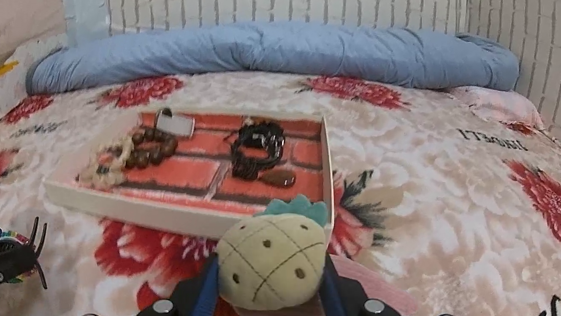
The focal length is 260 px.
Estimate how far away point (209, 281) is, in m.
0.10
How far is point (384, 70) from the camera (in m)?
0.68
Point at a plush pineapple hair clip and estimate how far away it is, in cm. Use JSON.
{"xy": [272, 255], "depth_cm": 10.5}
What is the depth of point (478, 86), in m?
0.61
